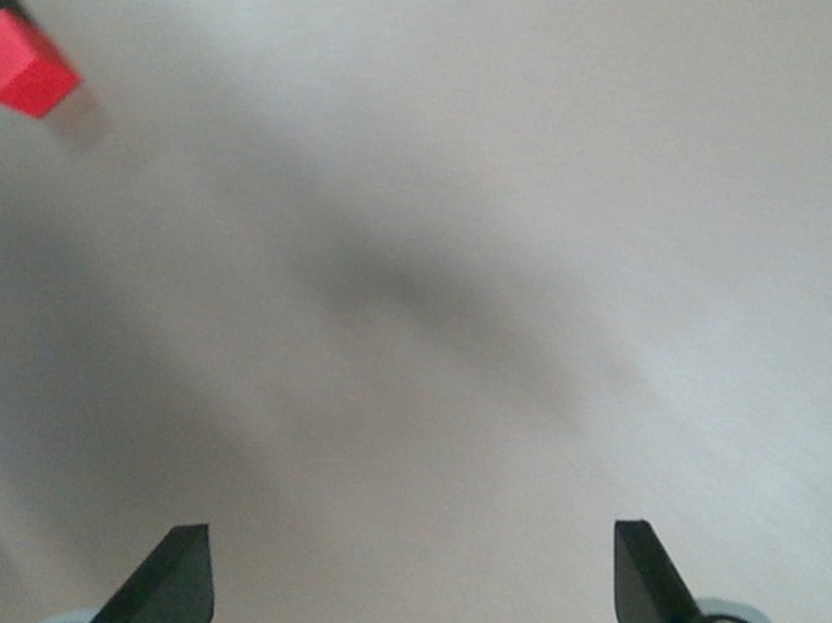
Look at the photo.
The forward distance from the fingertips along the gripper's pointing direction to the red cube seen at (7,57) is 213 mm.
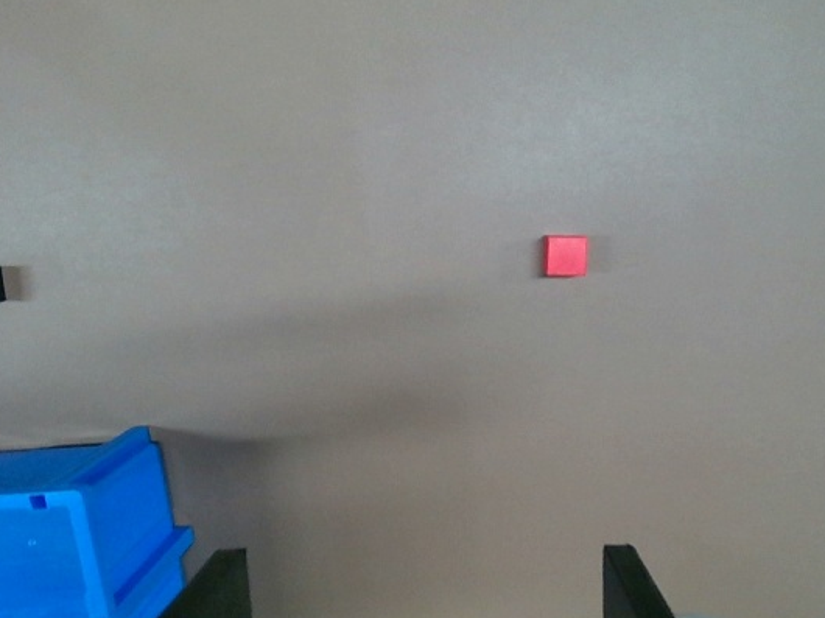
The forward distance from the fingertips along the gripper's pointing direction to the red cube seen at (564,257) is 387 mm.
